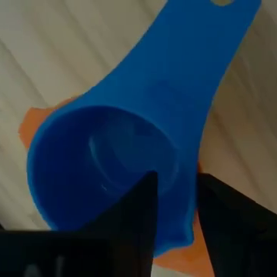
How far from the camera would you say the blue measuring cup at [110, 154] is?
Answer:
Depth: 13.9 cm.
how far up or down should you move the gripper, in its own frame, to line up on the blue measuring cup at [110, 154]?
Answer:
0.1 cm up in the tool frame.
How far left or right of the fingertips is the blue measuring cup at [110, 154]?
Answer:
It comes to 3.7 cm to the left.
